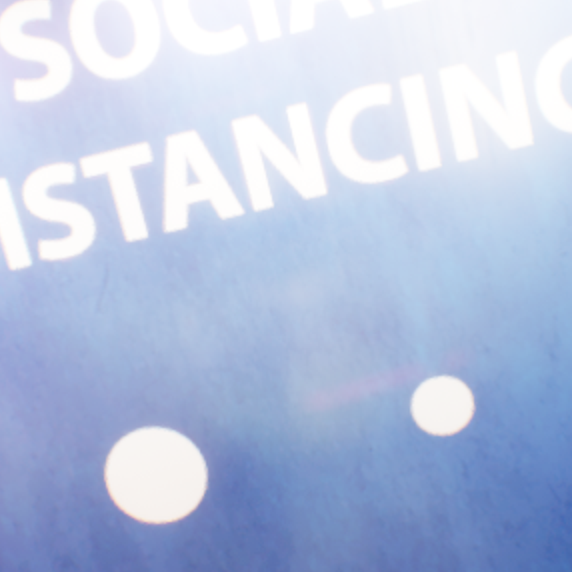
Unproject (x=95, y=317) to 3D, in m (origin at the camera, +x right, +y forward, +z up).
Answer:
(-0.63, 2.15, -0.09)

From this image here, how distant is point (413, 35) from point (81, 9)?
1.03 m

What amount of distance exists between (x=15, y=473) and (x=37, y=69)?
1369mm

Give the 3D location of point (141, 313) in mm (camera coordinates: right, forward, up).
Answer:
(-479, 2138, -80)

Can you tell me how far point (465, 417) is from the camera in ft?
7.19

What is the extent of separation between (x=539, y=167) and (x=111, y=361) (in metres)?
1.53

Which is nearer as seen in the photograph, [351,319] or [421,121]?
[421,121]

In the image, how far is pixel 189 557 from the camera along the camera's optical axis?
7.68 feet

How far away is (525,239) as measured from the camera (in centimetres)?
204

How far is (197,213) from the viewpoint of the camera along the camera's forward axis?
6.74 feet

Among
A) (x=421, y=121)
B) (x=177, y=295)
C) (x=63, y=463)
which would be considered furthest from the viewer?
(x=63, y=463)

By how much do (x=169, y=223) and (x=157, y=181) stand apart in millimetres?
141

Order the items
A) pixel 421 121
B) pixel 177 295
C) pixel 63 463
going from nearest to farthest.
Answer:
pixel 421 121 → pixel 177 295 → pixel 63 463

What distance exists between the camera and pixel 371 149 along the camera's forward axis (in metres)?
1.99

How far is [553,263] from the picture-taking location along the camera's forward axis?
2060 millimetres

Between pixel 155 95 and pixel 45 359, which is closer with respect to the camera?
pixel 155 95

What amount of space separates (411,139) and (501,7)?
1.57 ft

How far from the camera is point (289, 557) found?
2.33m

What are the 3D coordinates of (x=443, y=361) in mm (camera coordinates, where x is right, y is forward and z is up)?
(519, 2148, -238)

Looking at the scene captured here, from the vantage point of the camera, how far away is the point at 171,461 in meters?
2.26

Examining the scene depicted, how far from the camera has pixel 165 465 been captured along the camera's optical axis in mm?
2263

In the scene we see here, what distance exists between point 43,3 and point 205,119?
61cm
